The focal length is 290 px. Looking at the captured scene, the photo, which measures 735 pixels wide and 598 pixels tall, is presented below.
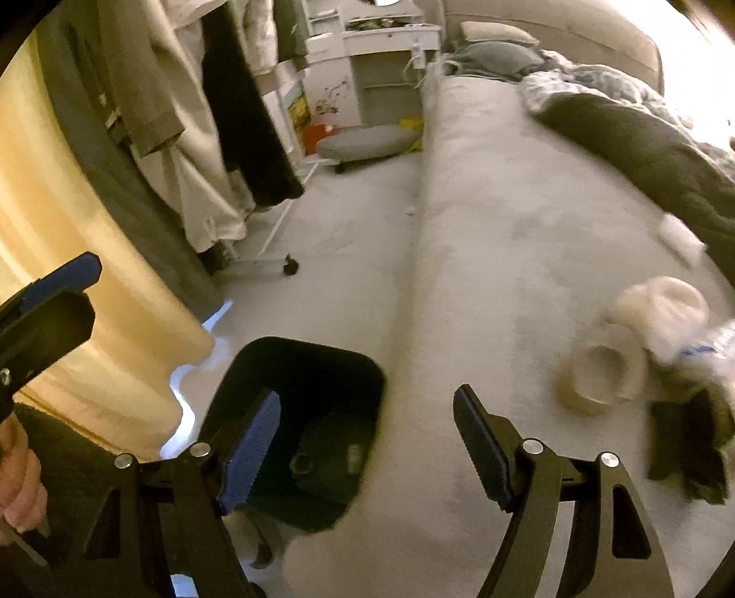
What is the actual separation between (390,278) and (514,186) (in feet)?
1.763

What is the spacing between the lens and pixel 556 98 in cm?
31.4

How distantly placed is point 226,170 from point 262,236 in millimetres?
433

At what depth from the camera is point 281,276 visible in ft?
2.848

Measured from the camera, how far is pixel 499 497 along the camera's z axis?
61mm

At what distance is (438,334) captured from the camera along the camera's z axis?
0.186 metres

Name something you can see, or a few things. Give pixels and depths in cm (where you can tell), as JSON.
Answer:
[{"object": "clear plastic wrapper", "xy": [717, 341]}, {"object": "tape roll", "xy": [600, 371], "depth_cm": 12.9}, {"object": "yellow curtain", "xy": [134, 316], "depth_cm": 47.8}]

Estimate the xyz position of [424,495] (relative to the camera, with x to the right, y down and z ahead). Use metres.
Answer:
(0.029, 0.099, 0.121)

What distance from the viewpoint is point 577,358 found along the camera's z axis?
13.9cm

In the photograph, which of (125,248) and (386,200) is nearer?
(125,248)

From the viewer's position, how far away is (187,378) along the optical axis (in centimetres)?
68.6

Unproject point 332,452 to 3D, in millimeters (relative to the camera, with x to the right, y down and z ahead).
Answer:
(-68, 294, 502)

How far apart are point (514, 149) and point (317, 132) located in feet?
4.452

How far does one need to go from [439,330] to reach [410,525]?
0.122 m

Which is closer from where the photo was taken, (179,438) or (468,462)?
(468,462)

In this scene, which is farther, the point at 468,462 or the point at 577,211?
the point at 577,211

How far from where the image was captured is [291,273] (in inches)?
33.96

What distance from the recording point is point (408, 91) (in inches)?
53.64
